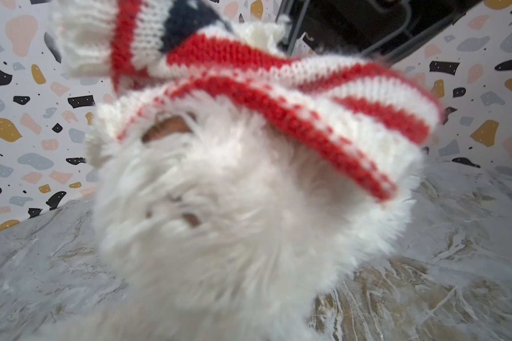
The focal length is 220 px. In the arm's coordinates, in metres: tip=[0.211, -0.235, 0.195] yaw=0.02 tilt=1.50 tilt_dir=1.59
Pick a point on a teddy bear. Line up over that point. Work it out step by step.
Teddy bear: at (253, 152)
Going straight down, the gripper lands at: (225, 310)
Offset right in the image ≈ 0.013 m
Offset up in the image ≈ -0.005 m (measured in the arm's xy plane; from this camera angle, the point appears above the landing spot)
Image right, in the arm's axes = (cos(yaw), sin(yaw)) = (cos(0.02), sin(0.02)) = (1.000, 0.020)
Image up, in the arm's axes = (-sin(yaw), cos(yaw)) = (-0.020, 1.000)
Move = offset right × image right + offset up × image up = 0.013 × (1.000, 0.020) + (-0.005) × (-0.020, 1.000) = (0.013, -0.005) m
New position = tip + move = (0.211, -0.235) + (0.013, -0.005) = (0.224, -0.240) m
Length of the move = √(0.013² + (-0.005)²) = 0.014 m
Lined up before the move (within 0.02 m)? 0.014 < 0.02, so yes
